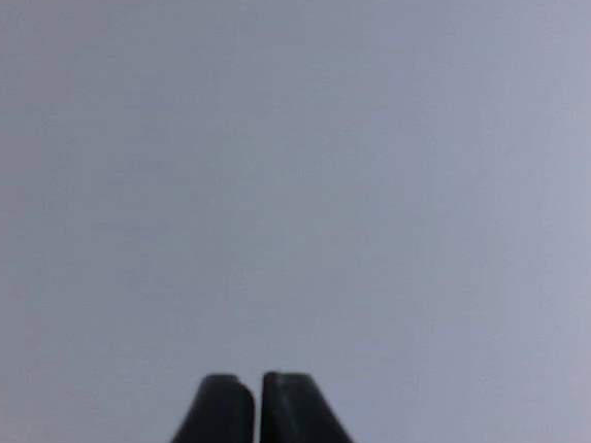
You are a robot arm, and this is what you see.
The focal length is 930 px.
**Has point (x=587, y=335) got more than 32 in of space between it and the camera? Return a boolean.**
false

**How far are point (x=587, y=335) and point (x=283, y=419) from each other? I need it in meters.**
about 0.288 m

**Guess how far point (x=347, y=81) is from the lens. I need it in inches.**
about 14.1 in

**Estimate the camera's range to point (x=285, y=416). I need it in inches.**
about 4.0 in

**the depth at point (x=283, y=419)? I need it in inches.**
about 4.0 in

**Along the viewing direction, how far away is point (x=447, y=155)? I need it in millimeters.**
about 361 mm

